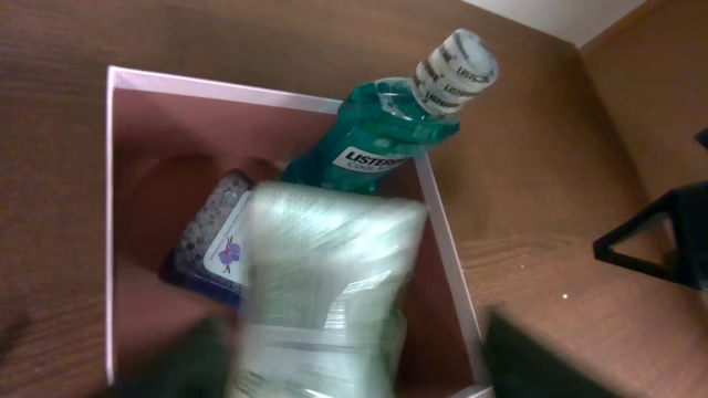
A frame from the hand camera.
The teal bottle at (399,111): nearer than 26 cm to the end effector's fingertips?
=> Yes
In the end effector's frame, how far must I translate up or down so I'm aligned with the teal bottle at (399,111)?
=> Up 3.1 cm
